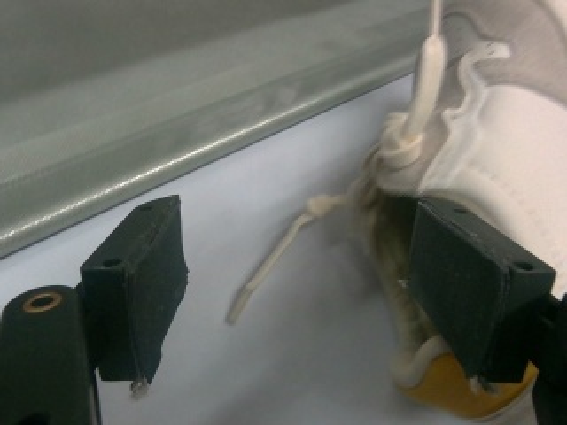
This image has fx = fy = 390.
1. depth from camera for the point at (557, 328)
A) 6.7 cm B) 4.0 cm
A
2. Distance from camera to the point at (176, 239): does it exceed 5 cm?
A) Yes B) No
A
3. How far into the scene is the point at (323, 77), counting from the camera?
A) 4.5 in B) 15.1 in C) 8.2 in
C
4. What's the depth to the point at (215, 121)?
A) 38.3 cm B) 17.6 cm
B
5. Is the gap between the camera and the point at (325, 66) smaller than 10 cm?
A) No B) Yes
A
